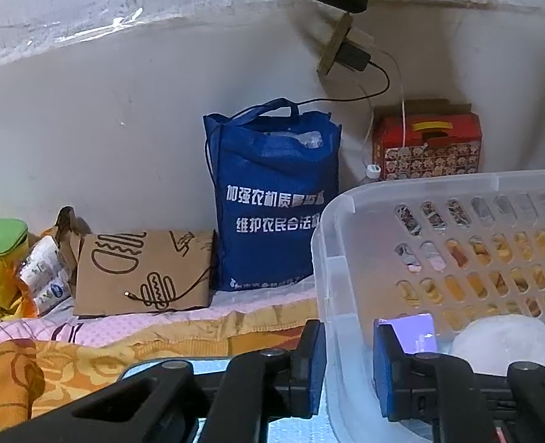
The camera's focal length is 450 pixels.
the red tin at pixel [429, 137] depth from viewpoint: 93.3 centimeters
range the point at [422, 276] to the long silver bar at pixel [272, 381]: can't see any long silver bar
